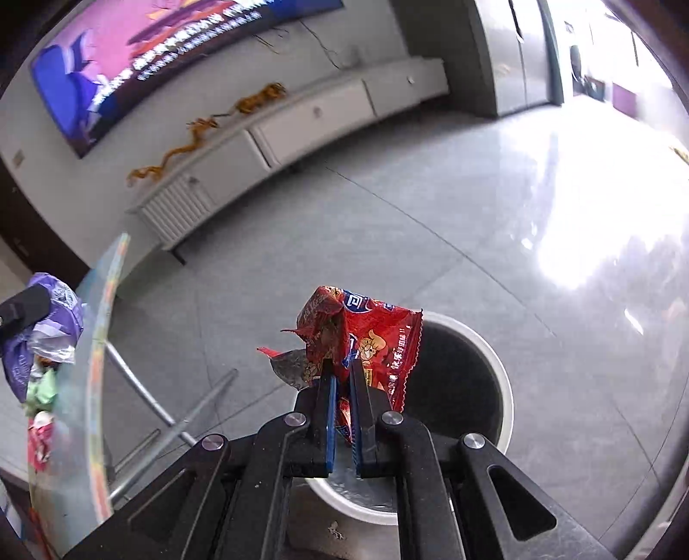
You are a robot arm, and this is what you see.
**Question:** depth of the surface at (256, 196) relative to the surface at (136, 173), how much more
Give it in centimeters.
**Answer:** 40.3

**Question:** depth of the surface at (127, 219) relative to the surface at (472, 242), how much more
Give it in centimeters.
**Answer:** 39.2

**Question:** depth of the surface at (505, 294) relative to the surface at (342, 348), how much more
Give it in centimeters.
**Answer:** 44.1

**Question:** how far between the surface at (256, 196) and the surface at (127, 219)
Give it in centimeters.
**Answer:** 76.6

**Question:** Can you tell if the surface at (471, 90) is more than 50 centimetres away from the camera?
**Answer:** yep

